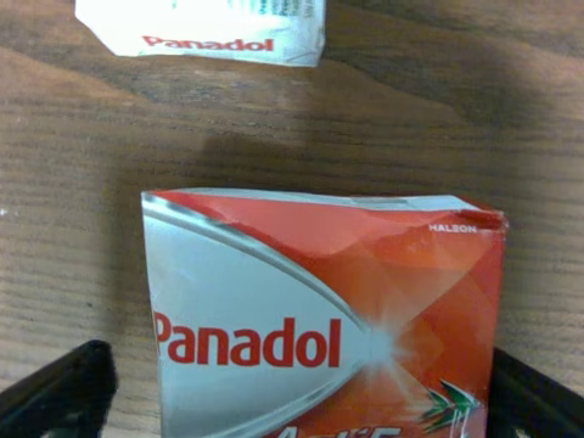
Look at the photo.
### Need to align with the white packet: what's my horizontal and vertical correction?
0.013 metres to the left; 0.072 metres up.

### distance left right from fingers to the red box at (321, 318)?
0.009 metres to the right.

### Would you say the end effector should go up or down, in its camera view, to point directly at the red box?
Up.

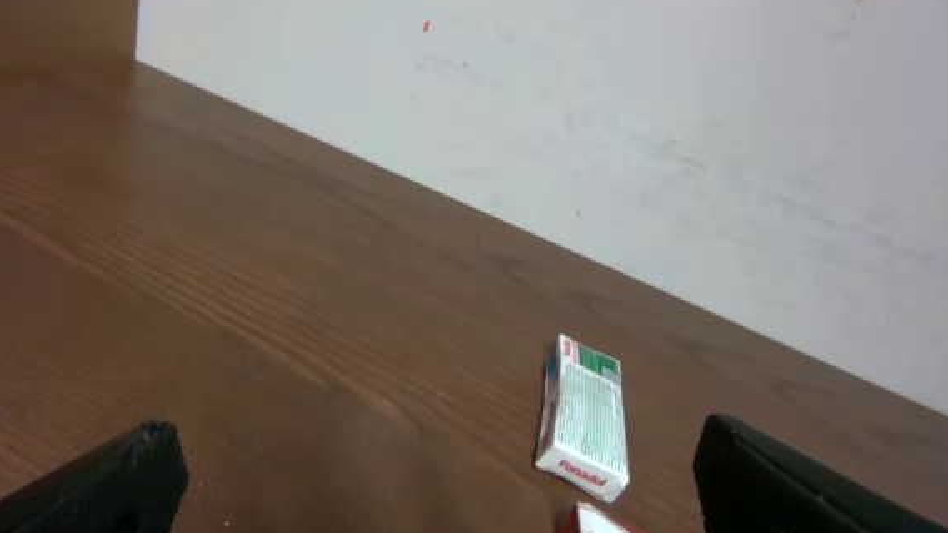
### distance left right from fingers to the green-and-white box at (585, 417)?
0.099 metres to the right.

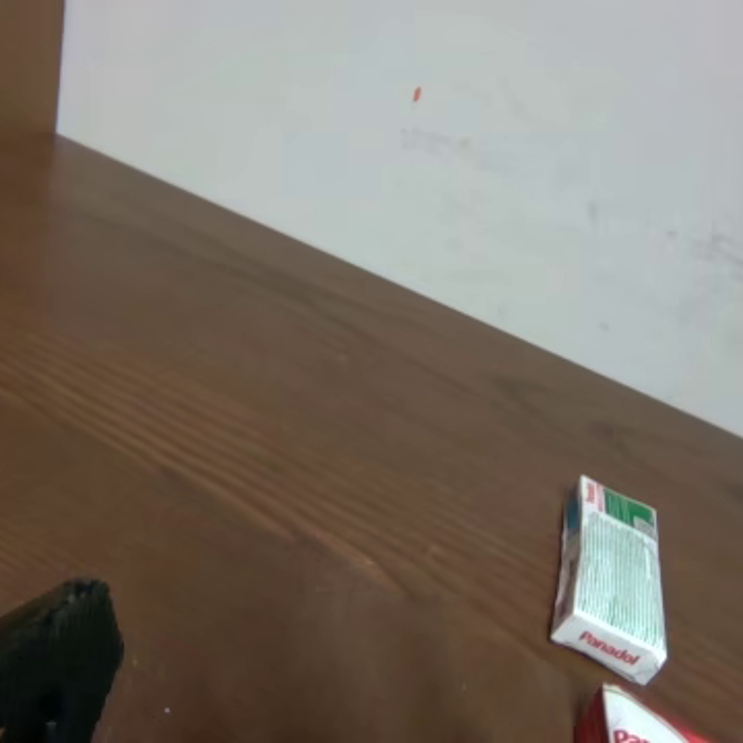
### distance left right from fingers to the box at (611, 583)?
0.097 metres to the right.

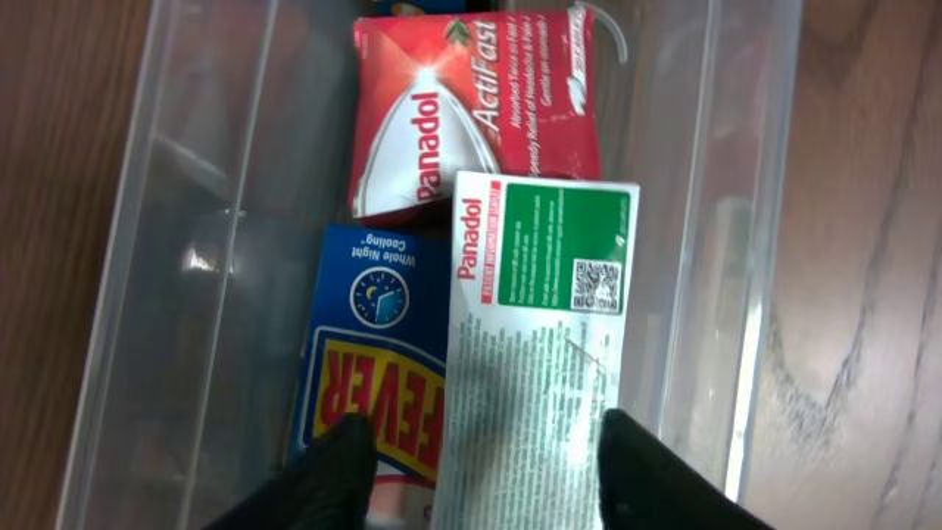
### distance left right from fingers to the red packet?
0.004 metres to the left.

